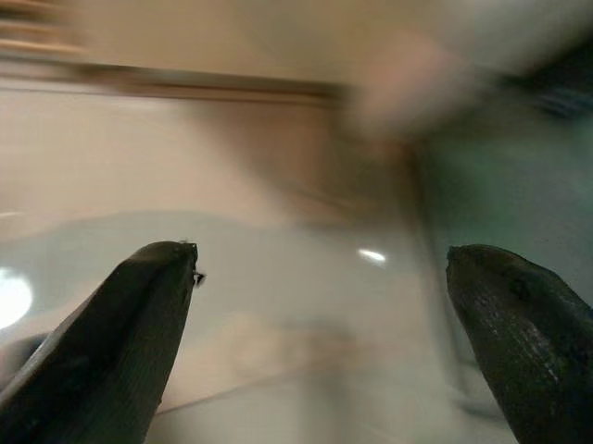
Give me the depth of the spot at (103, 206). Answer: Somewhere near 76.5 centimeters.
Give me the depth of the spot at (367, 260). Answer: Somewhere near 93.3 centimeters.
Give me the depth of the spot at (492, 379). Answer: Somewhere near 7.8 centimeters.
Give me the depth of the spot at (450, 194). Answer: Somewhere near 86.8 centimeters.
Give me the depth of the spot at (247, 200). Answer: Somewhere near 83.1 centimeters.
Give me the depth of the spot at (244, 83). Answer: Somewhere near 84.7 centimeters.
